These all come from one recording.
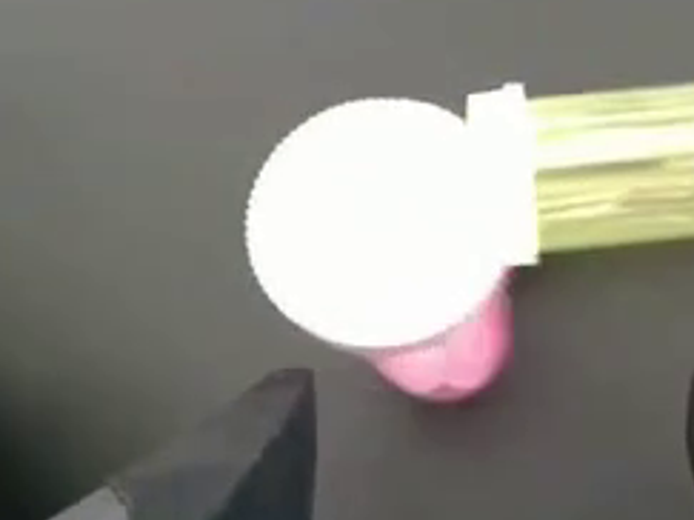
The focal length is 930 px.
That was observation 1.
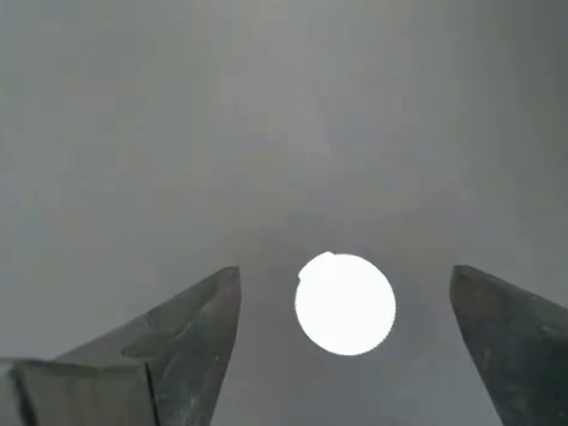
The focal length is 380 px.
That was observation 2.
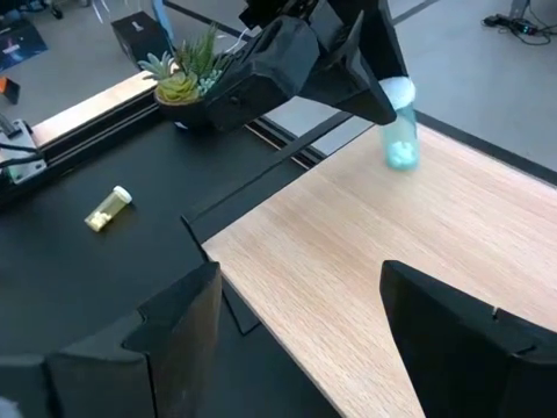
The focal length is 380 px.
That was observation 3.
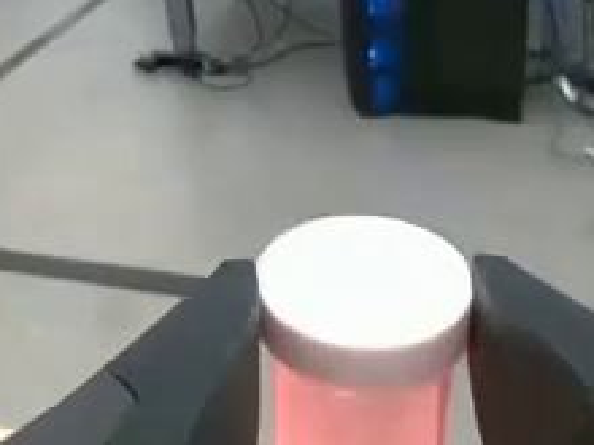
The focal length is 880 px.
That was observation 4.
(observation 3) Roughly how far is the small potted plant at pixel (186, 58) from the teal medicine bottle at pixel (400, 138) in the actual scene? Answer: 415 mm or so.
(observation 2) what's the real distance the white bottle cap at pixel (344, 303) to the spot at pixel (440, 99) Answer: Just about 114 mm.
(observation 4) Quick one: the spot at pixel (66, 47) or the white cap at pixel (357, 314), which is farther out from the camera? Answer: The spot at pixel (66, 47) is further.
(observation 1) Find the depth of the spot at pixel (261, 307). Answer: About 159 mm from the camera.
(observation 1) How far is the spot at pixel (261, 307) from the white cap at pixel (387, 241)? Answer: The distance is about 72 mm.
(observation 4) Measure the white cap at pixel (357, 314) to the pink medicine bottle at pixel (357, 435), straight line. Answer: The distance is about 17 mm.
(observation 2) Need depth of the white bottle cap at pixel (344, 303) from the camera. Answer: Estimated at 107 mm.
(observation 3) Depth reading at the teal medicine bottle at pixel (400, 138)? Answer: 254 mm, roughly.
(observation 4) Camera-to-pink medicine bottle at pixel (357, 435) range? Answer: Roughly 112 mm.
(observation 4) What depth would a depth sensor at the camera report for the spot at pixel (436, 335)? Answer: About 104 mm.
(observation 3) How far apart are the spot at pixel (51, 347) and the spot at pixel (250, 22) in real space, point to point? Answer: About 375 mm apart.
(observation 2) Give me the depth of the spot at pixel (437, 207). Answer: About 166 mm from the camera.
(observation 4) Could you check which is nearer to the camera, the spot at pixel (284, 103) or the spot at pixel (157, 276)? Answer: Closer: the spot at pixel (157, 276)
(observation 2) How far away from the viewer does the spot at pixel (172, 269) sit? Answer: 170 mm.
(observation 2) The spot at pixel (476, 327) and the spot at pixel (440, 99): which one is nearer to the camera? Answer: I'd say the spot at pixel (476, 327).
